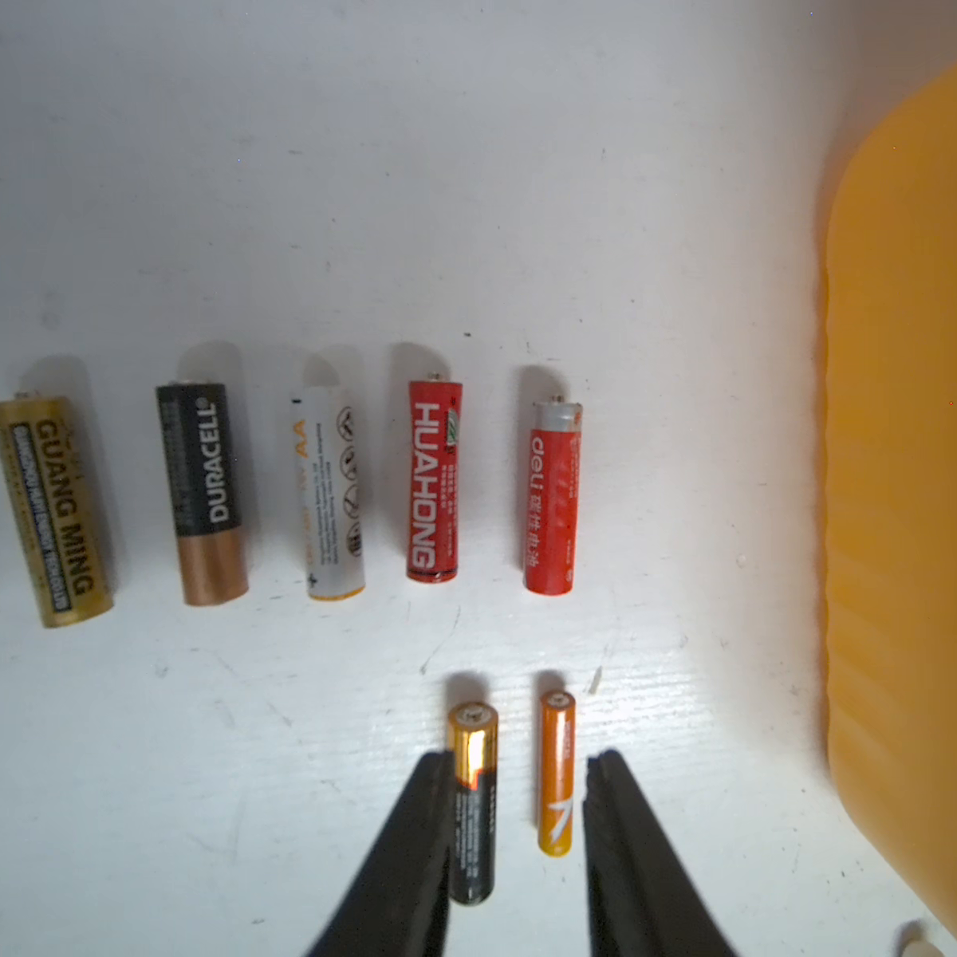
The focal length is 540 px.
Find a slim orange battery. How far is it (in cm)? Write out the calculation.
Position in the image: (556, 775)
Edges: (555, 856), (558, 691)
Size in pixels = √((558 - 555)² + (856 - 691)²) = 165 px
Physical size ≈ 4.5 cm
Depth = focal length · physical size / size in pixels = 540 · 4.5 / 165 = 14.7 cm
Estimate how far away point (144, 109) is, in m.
0.120
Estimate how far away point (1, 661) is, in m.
0.127
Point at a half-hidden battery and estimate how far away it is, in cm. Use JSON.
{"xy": [50, 500], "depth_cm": 11.5}
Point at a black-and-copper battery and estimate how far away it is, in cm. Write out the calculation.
Position in the image: (470, 722)
Edges: (472, 702), (472, 903)
Size in pixels = 903 - 702 = 201 px
Physical size ≈ 5.1 cm
Depth = focal length · physical size / size in pixels = 540 · 5.1 / 201 = 13.7 cm
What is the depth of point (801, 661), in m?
0.174
